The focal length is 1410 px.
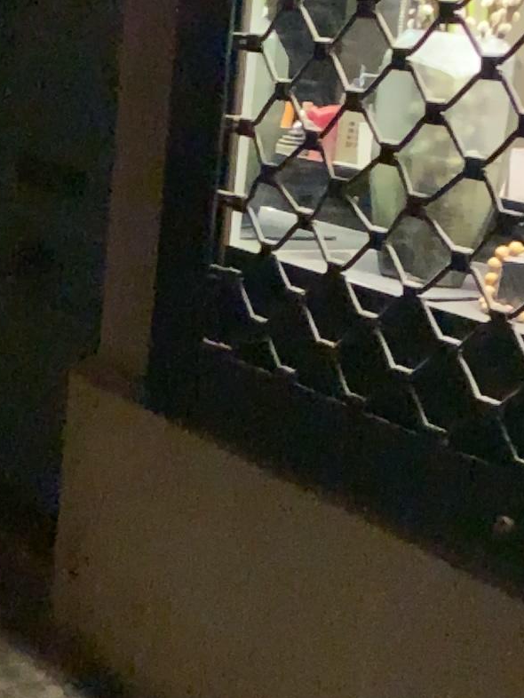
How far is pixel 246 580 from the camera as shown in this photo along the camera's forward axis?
2.26 meters

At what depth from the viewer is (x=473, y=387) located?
1.87 meters

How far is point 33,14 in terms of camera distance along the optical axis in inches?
123

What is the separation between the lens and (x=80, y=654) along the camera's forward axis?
2637 millimetres

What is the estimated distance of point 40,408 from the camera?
10.3 feet

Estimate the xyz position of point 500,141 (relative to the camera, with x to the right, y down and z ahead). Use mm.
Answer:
(304, -265, 1846)

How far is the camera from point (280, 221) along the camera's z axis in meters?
2.25

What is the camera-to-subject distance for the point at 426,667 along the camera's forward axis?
75.6 inches

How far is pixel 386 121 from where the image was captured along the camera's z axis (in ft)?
6.46

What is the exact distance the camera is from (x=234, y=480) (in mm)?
2278
